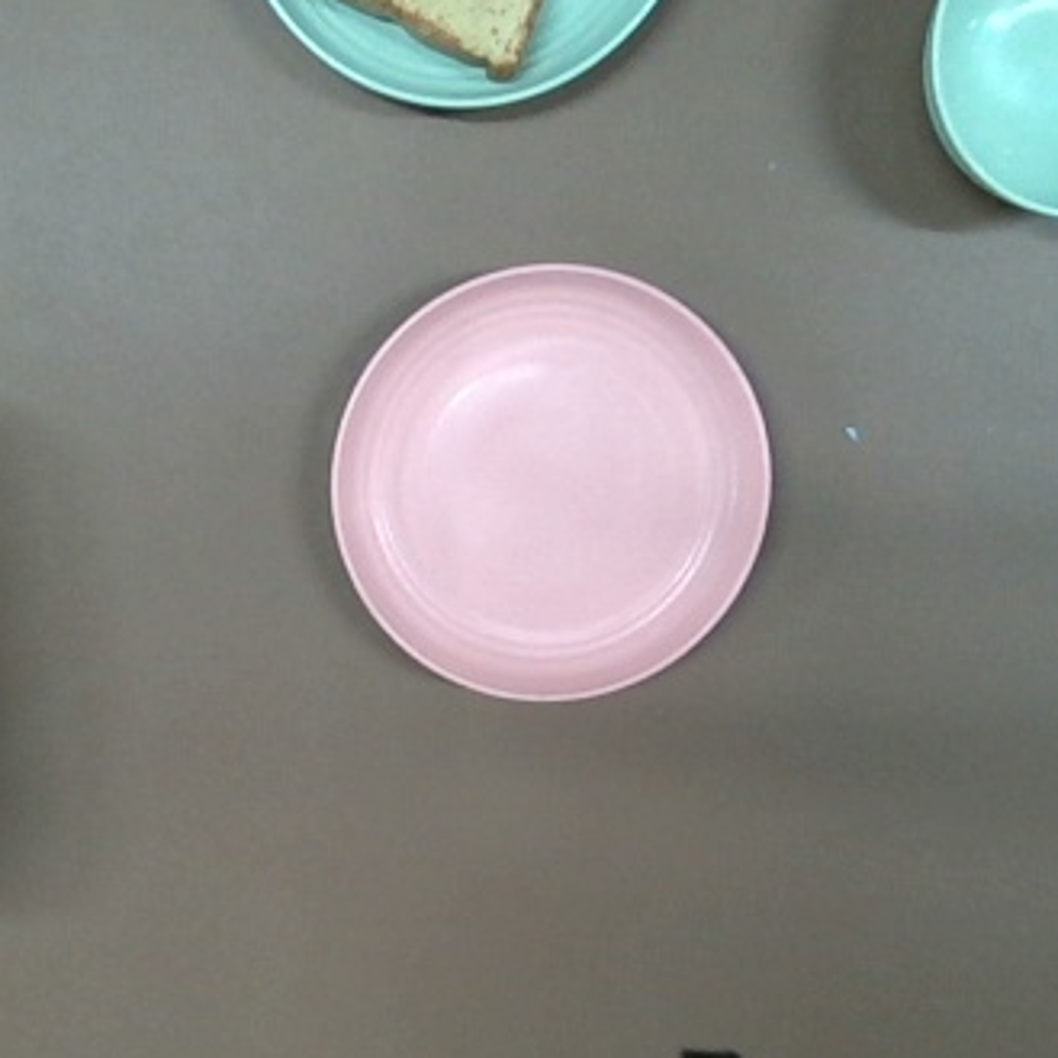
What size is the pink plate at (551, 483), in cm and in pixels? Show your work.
True span ≈ 20.3 cm
Opposite edges: (332, 482), (773, 482)
Span in pixels = 773 − 332 = 441 px
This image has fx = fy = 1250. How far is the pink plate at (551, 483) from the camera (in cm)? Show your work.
Depth = focal length × true span / span in pixels = 1250 × 20.3 / 441 = 57.5 cm
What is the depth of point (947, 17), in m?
0.500
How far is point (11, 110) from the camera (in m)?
0.559
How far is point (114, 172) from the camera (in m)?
0.563
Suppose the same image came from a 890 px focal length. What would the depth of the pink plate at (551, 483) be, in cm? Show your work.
Depth = focal length × true span / span in pixels = 890 × 20.3 / 441 = 41.0 cm
